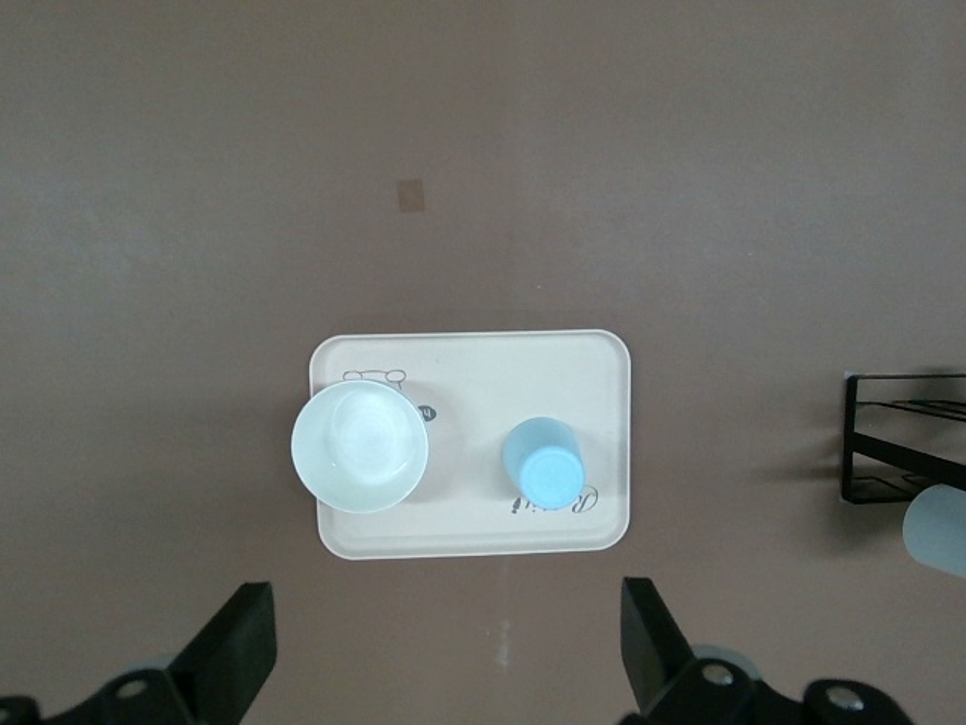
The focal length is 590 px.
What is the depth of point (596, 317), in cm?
56.7
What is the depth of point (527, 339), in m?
0.565
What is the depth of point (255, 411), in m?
0.563
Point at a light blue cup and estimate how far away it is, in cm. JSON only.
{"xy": [541, 452], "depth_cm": 48.6}
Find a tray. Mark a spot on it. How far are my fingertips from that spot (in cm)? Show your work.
Where the fingertips would meet: at (451, 590), depth: about 16.4 cm
Tray: at (474, 384), depth: about 56.8 cm
Forward = object depth - fingertip depth = 56.8 - 16.4 = 40.4 cm
Right of the fingertips: about -0.2 cm
Down from the fingertips: about -4.7 cm
Total distance = sqrt(forward^2 + right^2 + down^2) = sqrt(40.4^2 + (-0.2)^2 + (-4.7)^2) = 40.7 cm
